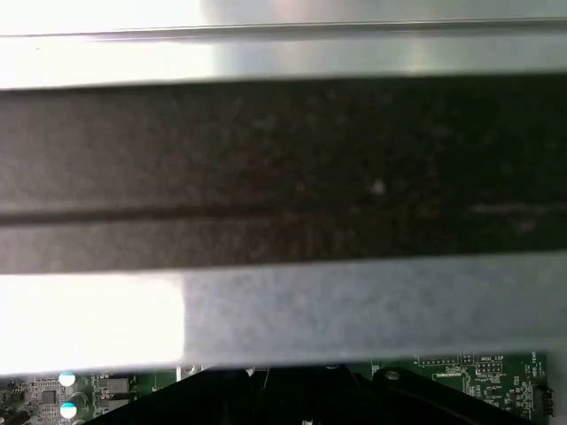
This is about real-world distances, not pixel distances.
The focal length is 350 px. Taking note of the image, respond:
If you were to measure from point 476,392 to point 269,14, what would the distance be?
22.8 centimetres

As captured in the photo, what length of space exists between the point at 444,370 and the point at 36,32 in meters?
0.283

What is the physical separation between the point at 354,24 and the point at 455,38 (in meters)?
0.060

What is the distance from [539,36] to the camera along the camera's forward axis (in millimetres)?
200

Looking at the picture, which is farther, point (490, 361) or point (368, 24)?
point (368, 24)

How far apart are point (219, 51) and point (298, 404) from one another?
18.4cm

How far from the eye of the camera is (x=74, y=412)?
0.163 meters

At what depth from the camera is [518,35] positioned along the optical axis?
20.0 centimetres

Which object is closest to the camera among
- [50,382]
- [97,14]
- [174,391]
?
[174,391]

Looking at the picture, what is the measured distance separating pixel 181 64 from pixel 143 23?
0.091 ft

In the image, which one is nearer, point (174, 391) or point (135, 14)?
point (174, 391)

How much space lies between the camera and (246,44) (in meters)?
0.197

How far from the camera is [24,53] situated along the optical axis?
0.662 feet

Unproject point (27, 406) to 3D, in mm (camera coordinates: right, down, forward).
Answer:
(-124, 92, 170)

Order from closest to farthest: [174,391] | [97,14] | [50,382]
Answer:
[174,391]
[50,382]
[97,14]

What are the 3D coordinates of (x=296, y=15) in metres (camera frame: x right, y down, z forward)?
(0.008, -0.114, 0.194)

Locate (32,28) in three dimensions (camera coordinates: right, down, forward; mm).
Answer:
(-139, -106, 193)

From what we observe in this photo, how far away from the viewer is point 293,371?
11.0 cm

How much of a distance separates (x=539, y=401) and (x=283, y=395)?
0.159 m

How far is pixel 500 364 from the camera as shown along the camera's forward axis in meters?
0.175

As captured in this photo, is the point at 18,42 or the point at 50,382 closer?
the point at 50,382

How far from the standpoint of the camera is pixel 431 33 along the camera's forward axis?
0.197 m

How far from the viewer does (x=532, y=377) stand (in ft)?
0.575
